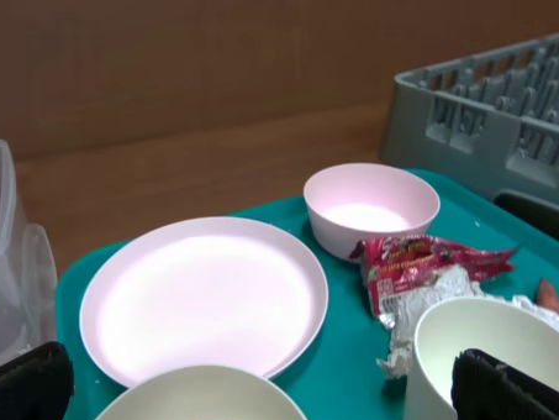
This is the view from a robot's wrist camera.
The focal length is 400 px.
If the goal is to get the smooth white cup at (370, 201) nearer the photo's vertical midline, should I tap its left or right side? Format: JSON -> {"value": "right"}
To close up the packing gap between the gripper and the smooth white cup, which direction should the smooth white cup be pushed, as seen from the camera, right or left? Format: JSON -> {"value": "left"}
